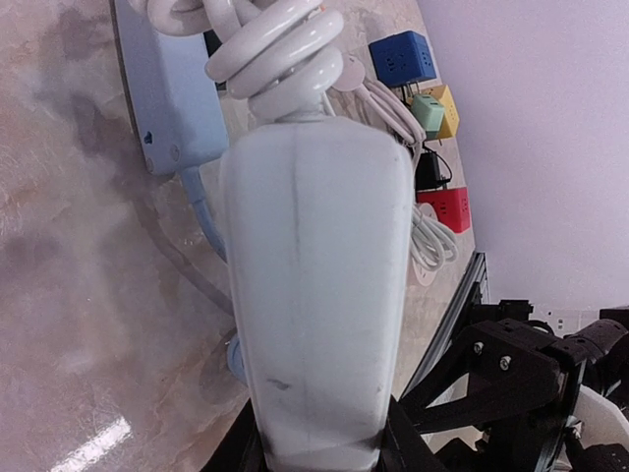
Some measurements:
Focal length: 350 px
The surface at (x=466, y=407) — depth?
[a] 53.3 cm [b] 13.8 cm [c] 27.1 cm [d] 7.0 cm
b
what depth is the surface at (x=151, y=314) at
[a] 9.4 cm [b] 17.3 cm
b
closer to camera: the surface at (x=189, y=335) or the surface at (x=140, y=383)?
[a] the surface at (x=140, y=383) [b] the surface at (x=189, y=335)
a
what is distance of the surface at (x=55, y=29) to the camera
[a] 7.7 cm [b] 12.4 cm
b
